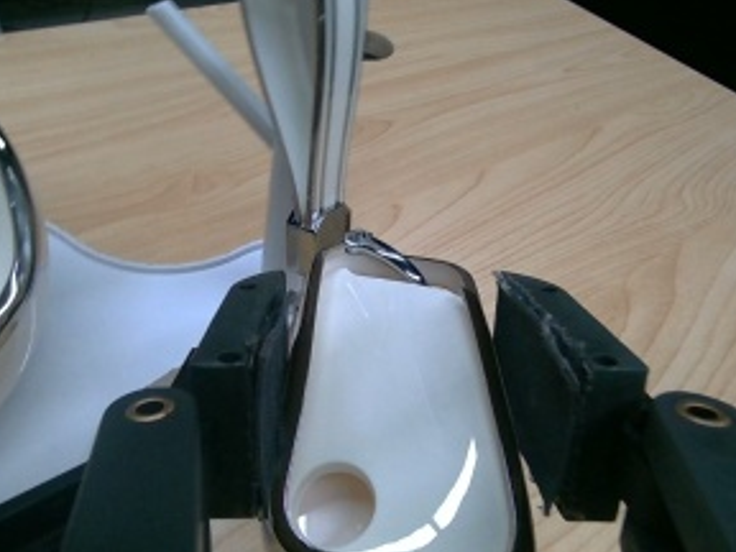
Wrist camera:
I'm trying to figure out if point (433, 246) or point (415, 118) is closer to the camera. Which? Point (433, 246).
I wonder if the spot located at (129, 313) is further away from the camera than point (704, 106). No.
What's the camera depth reading for point (1, 389)? 14 centimeters.
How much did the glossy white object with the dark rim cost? The photo can't show its price.
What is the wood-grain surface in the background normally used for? It looks like a tabletop, which is normally used for putting things on.
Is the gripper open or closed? It is open.
